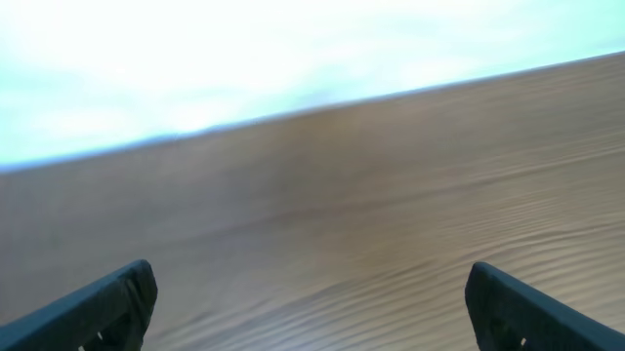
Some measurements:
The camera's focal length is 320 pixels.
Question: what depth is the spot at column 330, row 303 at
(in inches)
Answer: 14.5 in.

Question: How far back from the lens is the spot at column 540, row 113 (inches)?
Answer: Close to 19.1 in.

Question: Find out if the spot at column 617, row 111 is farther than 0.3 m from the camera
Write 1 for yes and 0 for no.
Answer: 1

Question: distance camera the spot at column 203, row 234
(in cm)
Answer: Close to 40.9 cm.

